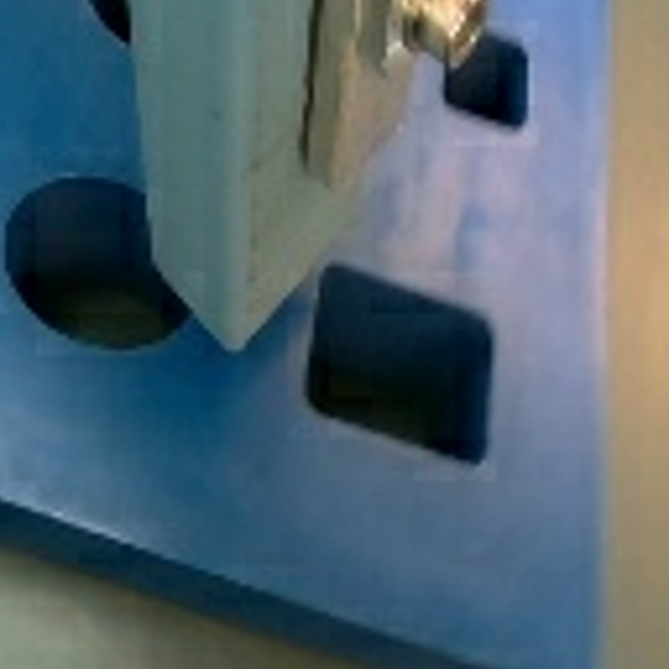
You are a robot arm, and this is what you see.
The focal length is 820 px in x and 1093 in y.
Which one is more distant from the lens: the surface at [640, 107] or the surface at [467, 180]?
Answer:
the surface at [640, 107]
Of the surface at [274, 384] and the surface at [436, 347], which one is farther from the camera?
Answer:
the surface at [436, 347]
What distance separates the surface at [101, 206] from the camera?
Answer:
~196 mm
What distance separates the surface at [39, 608] from the camera?
Answer:
~205 mm
Are the camera and the surface at [49, 18] separated by more than 100 mm?
Answer:
yes
Distance between the surface at [436, 347] and the surface at [274, 384] please
Answer:
~51 mm
How much distance lies between the surface at [101, 206] and the surface at [39, 608], point to point?
Answer:
~79 mm
